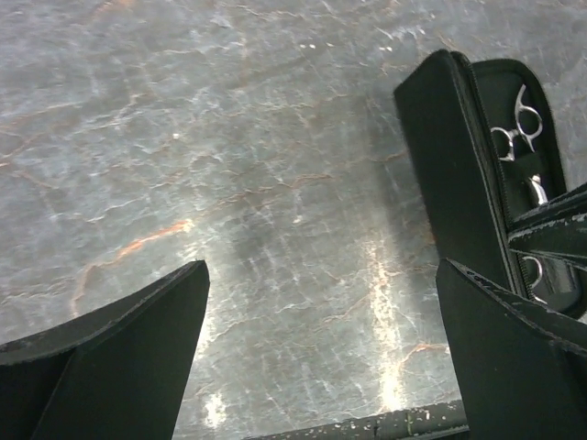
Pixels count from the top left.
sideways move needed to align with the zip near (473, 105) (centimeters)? 8.0 cm right
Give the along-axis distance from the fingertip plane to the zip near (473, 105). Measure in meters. 0.099 m
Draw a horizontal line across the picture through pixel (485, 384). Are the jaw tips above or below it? above
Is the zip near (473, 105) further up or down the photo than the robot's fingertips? up
